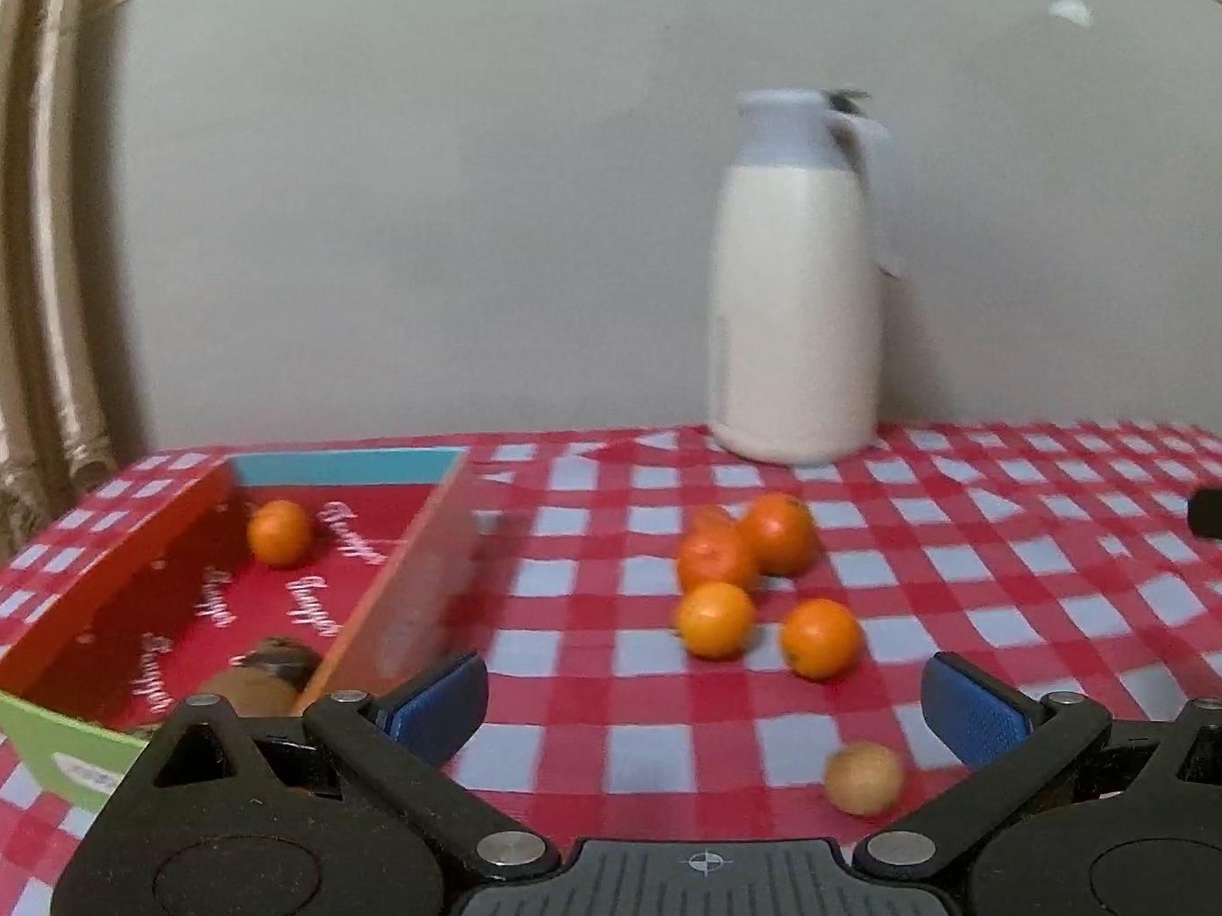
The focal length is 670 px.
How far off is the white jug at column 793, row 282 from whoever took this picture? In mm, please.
415 millimeters.
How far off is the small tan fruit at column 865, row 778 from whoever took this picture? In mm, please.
189 millimeters.
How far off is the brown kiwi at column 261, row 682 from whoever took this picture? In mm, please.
178 millimeters.
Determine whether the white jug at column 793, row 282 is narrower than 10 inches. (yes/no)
Yes.
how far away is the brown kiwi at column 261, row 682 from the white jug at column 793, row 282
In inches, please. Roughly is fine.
15 inches.
